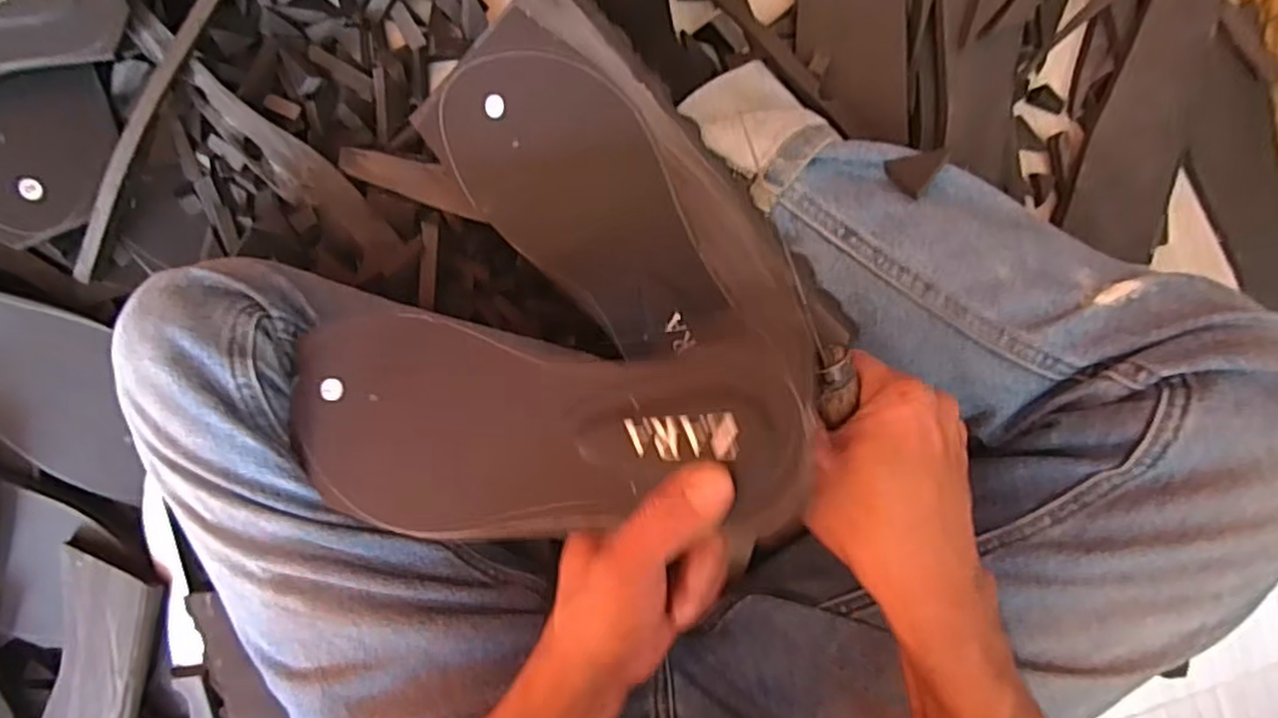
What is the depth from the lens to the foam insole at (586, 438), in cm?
31.1
